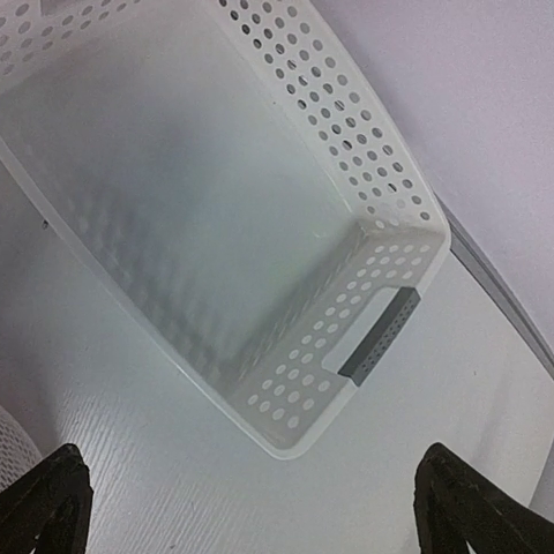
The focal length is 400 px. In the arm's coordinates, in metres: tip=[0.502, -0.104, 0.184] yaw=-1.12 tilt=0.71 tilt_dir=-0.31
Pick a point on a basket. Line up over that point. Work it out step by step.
Basket: pixel (206, 147)
Going straight down, the gripper lands at: (118, 363)
Error right in the image ~ 0.057 m
Error up in the image ~ 0.149 m
Image right, in the arm's axes = (cos(yaw), sin(yaw)) = (cos(-1.12), sin(-1.12)) = (0.436, -0.900)
Image up, in the arm's axes = (-sin(yaw), cos(yaw)) = (0.900, 0.436)
Move = error right * image right + error up * image up = 0.057 * (0.436, -0.900) + 0.149 * (0.900, 0.436) = (0.159, 0.014) m
New position = tip + move = (0.502, -0.104) + (0.159, 0.014) = (0.661, -0.090) m
Length of the move = sqrt(0.159**2 + 0.014**2) = 0.160 m
Lined up to begin with (within 0.02 m)? 0.160 >= 0.02, so no
